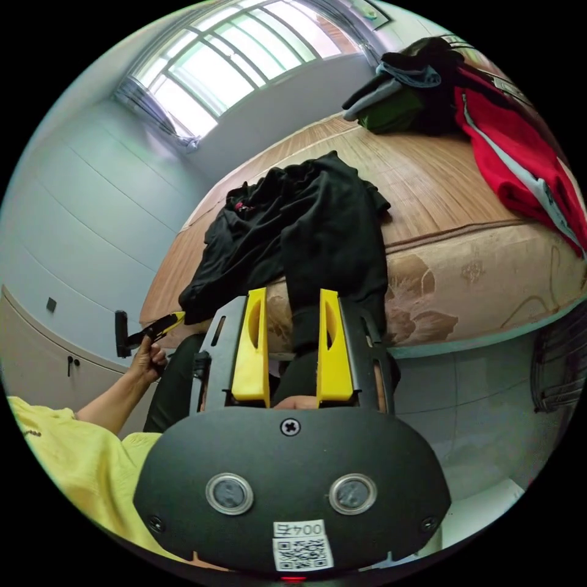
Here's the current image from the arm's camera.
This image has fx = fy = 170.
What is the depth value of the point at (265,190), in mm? 520 millimetres.
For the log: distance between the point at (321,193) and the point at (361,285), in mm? I'd say 229 millimetres.
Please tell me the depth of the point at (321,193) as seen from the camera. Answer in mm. Close to 328 millimetres.
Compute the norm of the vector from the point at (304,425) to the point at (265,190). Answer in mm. Looks like 636 millimetres.
